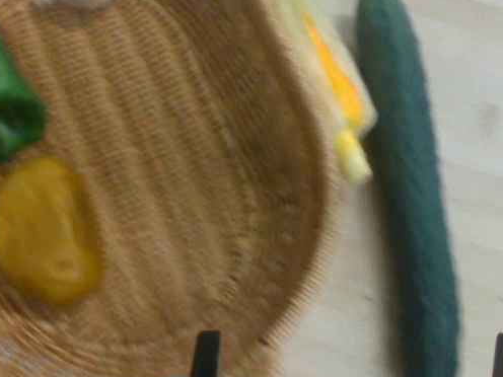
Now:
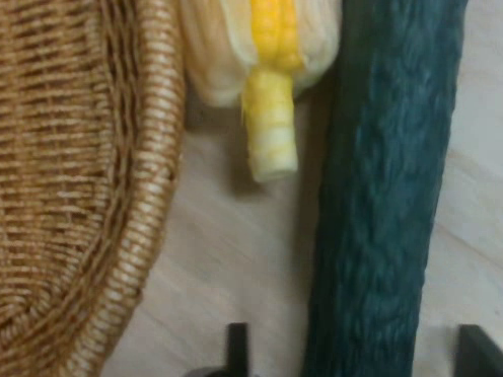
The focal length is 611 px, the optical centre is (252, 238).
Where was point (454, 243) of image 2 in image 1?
[448, 200]
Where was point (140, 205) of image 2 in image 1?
[329, 184]
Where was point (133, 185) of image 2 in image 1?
[322, 177]
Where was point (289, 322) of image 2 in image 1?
[377, 263]
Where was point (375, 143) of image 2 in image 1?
[406, 150]
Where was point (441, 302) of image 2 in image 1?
[452, 230]
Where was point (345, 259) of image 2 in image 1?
[408, 208]
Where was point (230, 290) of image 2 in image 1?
[339, 255]
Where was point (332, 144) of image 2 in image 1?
[381, 158]
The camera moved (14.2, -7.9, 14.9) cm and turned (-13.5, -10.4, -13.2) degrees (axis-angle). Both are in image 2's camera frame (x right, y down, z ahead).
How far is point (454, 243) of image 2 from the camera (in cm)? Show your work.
Same point in image 1: (448, 200)
Lens distortion: small
With the camera's turn undone = (448, 200) rotated by (13.5, 10.4, 13.2) degrees = (611, 108)
Disparity in x = 611 - 454 = 157 px
Pixels from centre = 611 - 252 = 359 px
Depth = (focal length · move right - pixels from centre · move ahead) / disparity = (611 · 14.2 - 359 · 14.9) / 157 = (8676.2 - 5349.1) / 157 = 3327.1 / 157 = 21.2 cm
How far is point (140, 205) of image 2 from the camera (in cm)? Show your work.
Same point in image 1: (329, 184)
Lens distortion: small
With the camera's turn undone = (329, 184) rotated by (13.5, 10.4, 13.2) degrees = (481, 63)
Disparity in x = 481 - 140 = 341 px
Pixels from centre = 481 - 252 = 229 px
Depth = (focal length · move right - pixels from centre · move ahead) / disparity = (611 · 14.2 - 229 · 14.9) / 341 = (8676.2 - 3412.1) / 341 = 5264.1 / 341 = 15.4 cm
